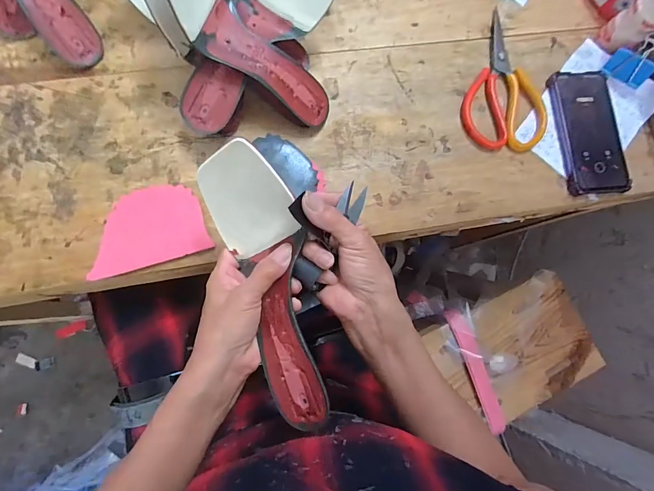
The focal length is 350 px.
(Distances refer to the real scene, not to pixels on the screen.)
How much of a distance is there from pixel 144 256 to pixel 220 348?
0.541 feet

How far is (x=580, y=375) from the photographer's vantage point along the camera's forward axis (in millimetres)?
659

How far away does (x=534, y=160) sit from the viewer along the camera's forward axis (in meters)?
0.476

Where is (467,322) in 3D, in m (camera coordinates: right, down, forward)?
(0.242, 0.134, 0.630)

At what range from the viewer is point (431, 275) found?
0.763 m

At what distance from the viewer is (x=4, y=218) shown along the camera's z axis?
0.360 m

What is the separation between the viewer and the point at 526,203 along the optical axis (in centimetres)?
46.3

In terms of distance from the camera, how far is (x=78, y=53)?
394mm

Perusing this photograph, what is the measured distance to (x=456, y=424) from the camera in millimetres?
332

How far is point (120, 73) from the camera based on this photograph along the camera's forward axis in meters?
0.410

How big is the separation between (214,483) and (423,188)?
0.368 m

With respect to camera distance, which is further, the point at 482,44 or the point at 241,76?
the point at 482,44

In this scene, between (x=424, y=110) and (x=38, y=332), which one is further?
(x=38, y=332)

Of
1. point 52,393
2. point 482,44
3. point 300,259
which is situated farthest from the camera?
point 52,393

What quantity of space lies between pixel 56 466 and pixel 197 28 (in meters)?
1.111

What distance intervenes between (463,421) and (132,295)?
40.7cm

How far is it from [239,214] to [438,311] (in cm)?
45.0

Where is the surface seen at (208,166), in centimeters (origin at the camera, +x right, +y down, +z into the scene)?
(-10.0, -6.6, 29.1)

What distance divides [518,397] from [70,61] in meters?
0.813

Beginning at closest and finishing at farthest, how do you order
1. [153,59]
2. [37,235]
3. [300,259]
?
1. [300,259]
2. [37,235]
3. [153,59]

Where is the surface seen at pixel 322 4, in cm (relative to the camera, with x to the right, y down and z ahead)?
(-0.7, -26.5, 39.8)

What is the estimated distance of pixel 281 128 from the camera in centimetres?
42.8

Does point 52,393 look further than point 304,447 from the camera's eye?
Yes
